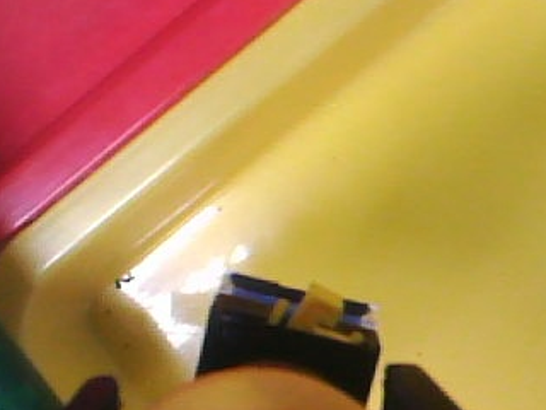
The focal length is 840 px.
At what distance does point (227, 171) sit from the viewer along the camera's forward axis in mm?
247

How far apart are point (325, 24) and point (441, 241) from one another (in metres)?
0.075

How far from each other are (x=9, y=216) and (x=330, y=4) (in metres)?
0.104

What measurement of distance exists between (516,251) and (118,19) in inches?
5.49

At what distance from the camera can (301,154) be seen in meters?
0.255

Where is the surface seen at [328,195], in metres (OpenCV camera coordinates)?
(0.017, -0.003, 0.255)

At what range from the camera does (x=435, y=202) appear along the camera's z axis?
0.835 ft

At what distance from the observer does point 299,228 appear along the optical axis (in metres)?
0.256

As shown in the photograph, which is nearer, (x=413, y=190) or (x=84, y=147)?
(x=84, y=147)

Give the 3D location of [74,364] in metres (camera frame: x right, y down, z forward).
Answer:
(-0.056, 0.045, 0.234)

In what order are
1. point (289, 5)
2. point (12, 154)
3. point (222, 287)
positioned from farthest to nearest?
point (12, 154)
point (289, 5)
point (222, 287)

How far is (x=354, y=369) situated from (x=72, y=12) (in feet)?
0.586

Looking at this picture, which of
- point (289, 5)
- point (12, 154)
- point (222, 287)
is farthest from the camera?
point (12, 154)

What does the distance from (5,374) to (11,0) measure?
125 millimetres

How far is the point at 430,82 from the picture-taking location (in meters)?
0.254

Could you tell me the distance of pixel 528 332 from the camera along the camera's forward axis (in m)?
0.254

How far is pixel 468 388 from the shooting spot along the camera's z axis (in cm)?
25.4

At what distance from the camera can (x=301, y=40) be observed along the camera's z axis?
0.743 ft

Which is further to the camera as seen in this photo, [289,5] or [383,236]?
[383,236]

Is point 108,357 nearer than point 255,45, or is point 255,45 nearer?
point 255,45

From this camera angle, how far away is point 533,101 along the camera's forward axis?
254 millimetres

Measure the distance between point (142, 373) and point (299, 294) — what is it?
0.455ft

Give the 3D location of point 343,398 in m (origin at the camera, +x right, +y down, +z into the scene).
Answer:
(0.008, 0.023, 0.100)
